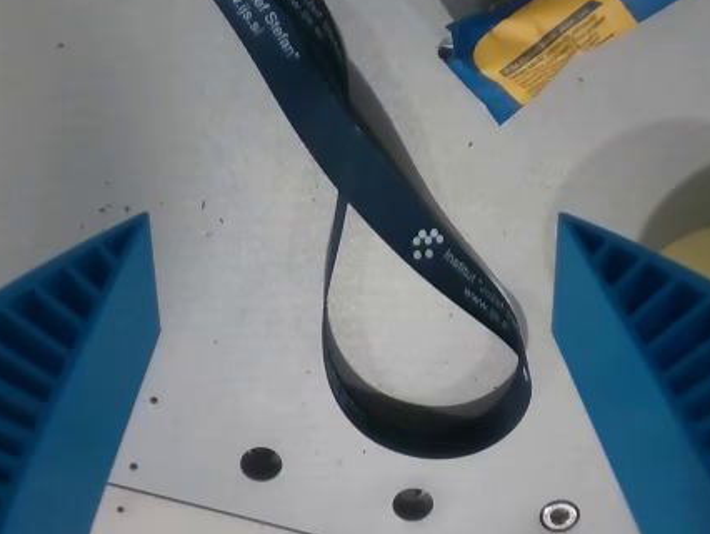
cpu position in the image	not found
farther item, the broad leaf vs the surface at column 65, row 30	broad leaf not found
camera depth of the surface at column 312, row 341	410 mm
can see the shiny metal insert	yes
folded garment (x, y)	not in the image
